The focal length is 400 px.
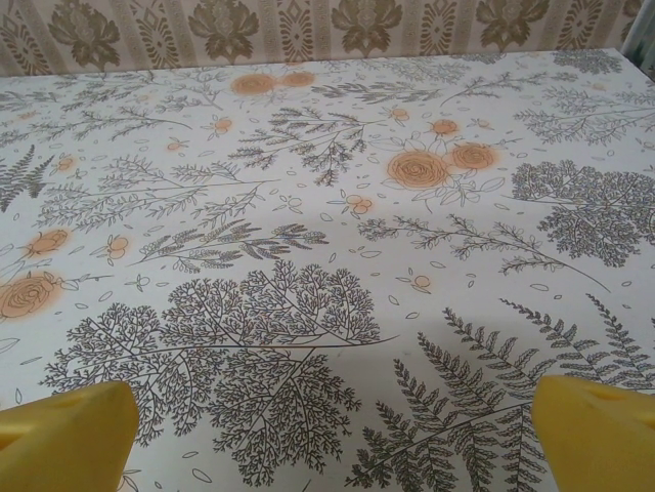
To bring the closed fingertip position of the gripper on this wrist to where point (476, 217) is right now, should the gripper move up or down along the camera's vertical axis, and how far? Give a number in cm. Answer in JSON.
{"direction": "up", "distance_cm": 5.2}

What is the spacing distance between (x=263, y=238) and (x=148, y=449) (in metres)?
0.12

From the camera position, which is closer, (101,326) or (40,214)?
(101,326)

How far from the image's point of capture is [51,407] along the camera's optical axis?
0.254 ft

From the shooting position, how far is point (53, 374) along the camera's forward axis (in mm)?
181

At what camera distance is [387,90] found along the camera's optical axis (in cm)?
34.1

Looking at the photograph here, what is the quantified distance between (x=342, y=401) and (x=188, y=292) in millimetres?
98

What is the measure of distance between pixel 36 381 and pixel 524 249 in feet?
0.82

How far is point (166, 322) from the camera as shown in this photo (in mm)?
198

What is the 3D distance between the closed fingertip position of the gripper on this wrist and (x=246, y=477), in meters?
0.09

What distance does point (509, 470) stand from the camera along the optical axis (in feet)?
0.49

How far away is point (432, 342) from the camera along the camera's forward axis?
0.18 meters

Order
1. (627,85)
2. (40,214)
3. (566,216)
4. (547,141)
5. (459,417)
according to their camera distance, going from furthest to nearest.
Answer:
(627,85)
(547,141)
(40,214)
(566,216)
(459,417)

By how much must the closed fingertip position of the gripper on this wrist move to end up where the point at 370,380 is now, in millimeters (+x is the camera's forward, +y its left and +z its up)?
(80, -16, -23)

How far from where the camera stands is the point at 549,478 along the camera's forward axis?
0.15 meters

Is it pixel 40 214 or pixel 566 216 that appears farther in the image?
pixel 40 214

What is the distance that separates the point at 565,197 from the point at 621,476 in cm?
21.3

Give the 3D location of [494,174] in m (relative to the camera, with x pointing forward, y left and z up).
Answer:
(0.262, -0.108, 0.047)

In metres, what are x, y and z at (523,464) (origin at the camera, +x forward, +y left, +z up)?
(0.149, -0.073, -0.083)

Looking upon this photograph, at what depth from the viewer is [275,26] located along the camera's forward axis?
390mm

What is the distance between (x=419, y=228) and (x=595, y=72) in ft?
0.85

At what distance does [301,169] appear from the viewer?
274 mm

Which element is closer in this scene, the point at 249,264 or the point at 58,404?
the point at 58,404

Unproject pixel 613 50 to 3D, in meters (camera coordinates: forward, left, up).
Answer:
(0.373, -0.267, 0.184)

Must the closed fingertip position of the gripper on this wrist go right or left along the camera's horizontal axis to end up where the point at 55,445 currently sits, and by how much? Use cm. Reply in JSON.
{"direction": "left", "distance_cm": 4.8}

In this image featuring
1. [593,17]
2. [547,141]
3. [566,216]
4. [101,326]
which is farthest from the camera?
[593,17]

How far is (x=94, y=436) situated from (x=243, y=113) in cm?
28.9
